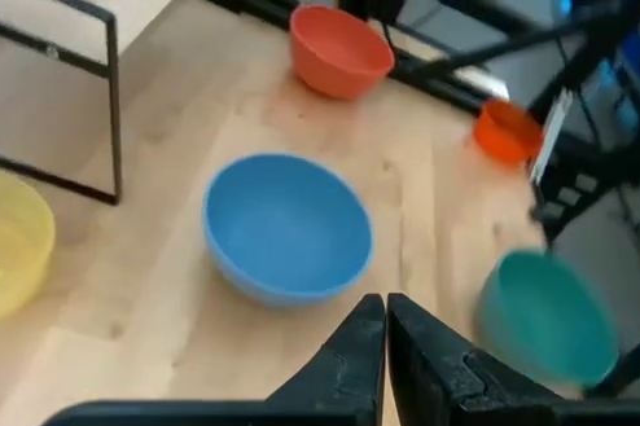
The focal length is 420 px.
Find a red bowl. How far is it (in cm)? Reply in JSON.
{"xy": [351, 40], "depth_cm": 63.0}
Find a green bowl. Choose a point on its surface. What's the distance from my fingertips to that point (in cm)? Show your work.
Where the fingertips would meet: at (389, 311), depth ≈ 11.0 cm
Green bowl: at (547, 321), depth ≈ 48.3 cm
Ahead = object depth − fingertip depth = 48.3 − 11.0 = 37.3 cm
Right of the fingertips ≈ 21.7 cm
Down from the fingertips ≈ 7.8 cm
Straight-line distance = √(ahead² + right² + down²) = √(37.3² + 21.7² + 7.8²) = 43.9 cm
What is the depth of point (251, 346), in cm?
35.0
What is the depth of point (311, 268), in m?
0.403
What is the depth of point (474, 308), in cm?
47.9
